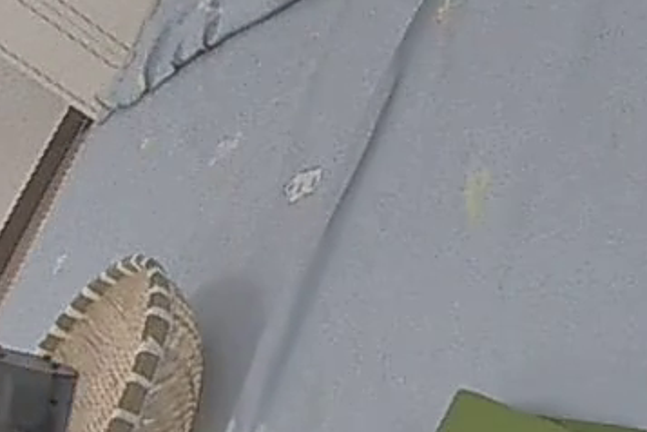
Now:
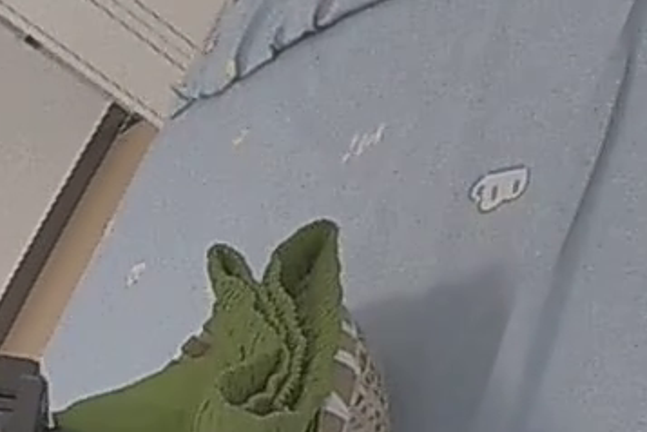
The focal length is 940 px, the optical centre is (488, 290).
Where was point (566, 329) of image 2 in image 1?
[322, 292]
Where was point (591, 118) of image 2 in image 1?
[365, 128]
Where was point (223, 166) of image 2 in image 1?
[131, 168]
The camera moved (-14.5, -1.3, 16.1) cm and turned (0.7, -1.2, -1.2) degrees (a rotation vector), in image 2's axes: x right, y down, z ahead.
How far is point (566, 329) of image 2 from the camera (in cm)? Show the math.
Same point in image 1: (322, 292)
Lens distortion: small
With the camera's turn undone = (322, 292) rotated by (-0.7, 1.2, 1.2) degrees = (342, 300)
Parallax in x = 342 - 566 = -224 px
Pixels from centre = 342 - 488 = -146 px
Depth = (focal length * move right - pixels from centre * move ahead) / parallax = (940 * (-14.5) - (-146) * 16.1) / (-224) = (-13630 - (-2350.6)) / (-224) = -11279.4 / (-224) = 50.4 cm
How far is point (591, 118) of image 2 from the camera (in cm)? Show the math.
Same point in image 1: (365, 128)
Lens distortion: small
With the camera's turn undone = (365, 128) rotated by (-0.7, 1.2, 1.2) degrees = (388, 138)
Parallax in x = 388 - 591 = -203 px
Pixels from centre = 388 - 488 = -100 px
Depth = (focal length * move right - pixels from centre * move ahead) / parallax = (940 * (-14.5) - (-100) * 16.1) / (-203) = (-13630 - (-1610)) / (-203) = -12020 / (-203) = 59.2 cm
